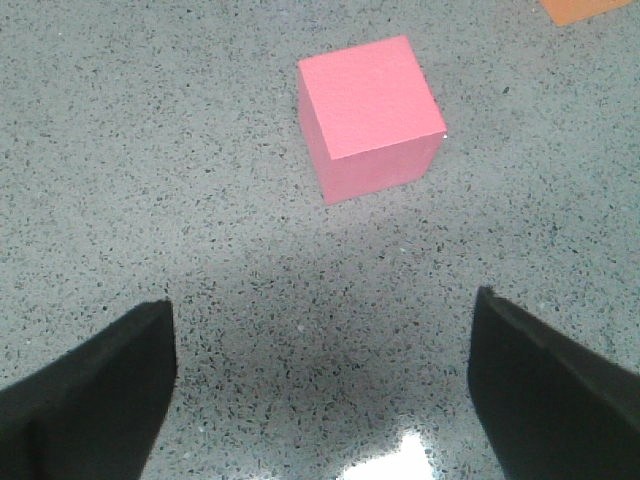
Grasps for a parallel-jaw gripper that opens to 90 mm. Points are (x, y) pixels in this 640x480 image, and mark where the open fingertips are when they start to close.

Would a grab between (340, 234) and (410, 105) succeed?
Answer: No

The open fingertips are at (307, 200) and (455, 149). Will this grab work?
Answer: Yes

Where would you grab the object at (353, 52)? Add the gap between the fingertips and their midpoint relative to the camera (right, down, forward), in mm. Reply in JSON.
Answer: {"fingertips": [[285, 118], [446, 146]], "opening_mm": 90, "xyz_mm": [24, -47, 271]}

